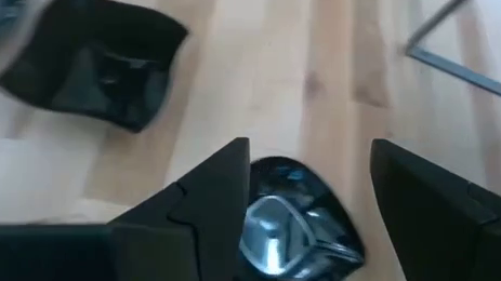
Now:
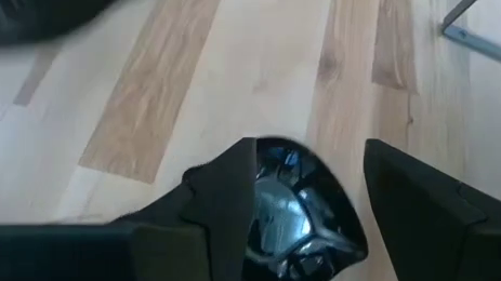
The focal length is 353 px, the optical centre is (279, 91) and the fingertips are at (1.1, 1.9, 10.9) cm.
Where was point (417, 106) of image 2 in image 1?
[391, 120]
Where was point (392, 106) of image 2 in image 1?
[370, 121]
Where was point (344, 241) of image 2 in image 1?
[344, 249]
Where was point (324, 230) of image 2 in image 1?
[323, 240]
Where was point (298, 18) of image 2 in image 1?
[281, 43]
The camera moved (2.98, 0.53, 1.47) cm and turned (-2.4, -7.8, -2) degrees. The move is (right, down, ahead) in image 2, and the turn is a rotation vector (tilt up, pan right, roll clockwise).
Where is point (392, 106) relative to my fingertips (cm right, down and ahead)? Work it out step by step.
Same point in image 1: (370, 121)
Lens distortion: small
With the camera's turn undone = (370, 121) rotated by (2.4, 7.8, 2) degrees = (422, 111)
Disparity in x = 422 - 392 = 30 px
Pixels from centre = 422 - 279 = 143 px
Depth = (focal length * move right - pixels from centre * move ahead) / disparity = (353 * 2.98 - 143 * 1.47) / 30 = (1051.94 - 210.21) / 30 = 841.73 / 30 = 28.1 cm
Right of the camera = (x - centre x) * depth / focal length = (392 - 279) * 28.1 / 353 = 9.0 cm
Down from the camera = (y - centre y) * depth / focal length = (106 - 91) * 28.1 / 353 = 1.2 cm
Offset = (right, down, depth) - fingertips = (9.0, 1.2, 28.1) - (1.1, 1.9, 10.9) = (7.9, -0.7, 17.2) cm
If I closed now, would that point be between the fingertips? no
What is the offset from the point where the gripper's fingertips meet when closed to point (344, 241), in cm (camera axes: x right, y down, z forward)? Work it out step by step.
Same point in image 1: (344, 249)
Lens distortion: small
With the camera's turn undone = (344, 249) rotated by (2.4, 7.8, 2) degrees = (388, 240)
Disparity in x = 388 - 344 = 44 px
Pixels from centre = 388 - 279 = 109 px
Depth = (focal length * move right - pixels from centre * move ahead) / disparity = (353 * 2.98 - 109 * 1.47) / 44 = (1051.94 - 160.23) / 44 = 891.71 / 44 = 20.3 cm
Right of the camera = (x - centre x) * depth / focal length = (344 - 279) * 20.3 / 353 = 3.7 cm
Down from the camera = (y - centre y) * depth / focal length = (241 - 91) * 20.3 / 353 = 8.6 cm
Offset = (right, down, depth) - fingertips = (3.7, 8.6, 20.3) - (1.1, 1.9, 10.9) = (2.6, 6.7, 9.4) cm
If I closed now, would that point be between the fingertips? no
